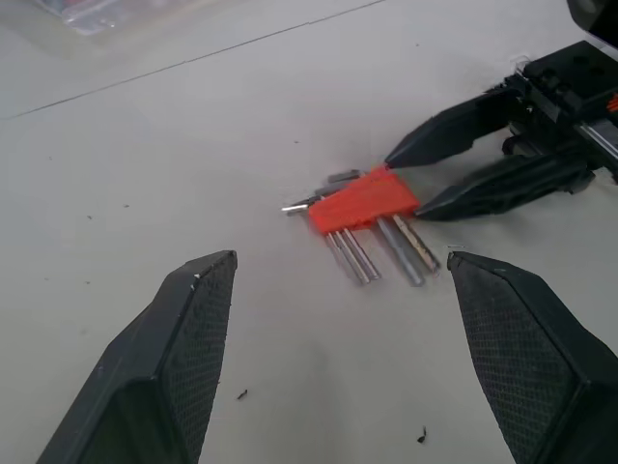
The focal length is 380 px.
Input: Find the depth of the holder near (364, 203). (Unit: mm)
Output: 179 mm
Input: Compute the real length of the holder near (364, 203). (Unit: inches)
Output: 2.0 in
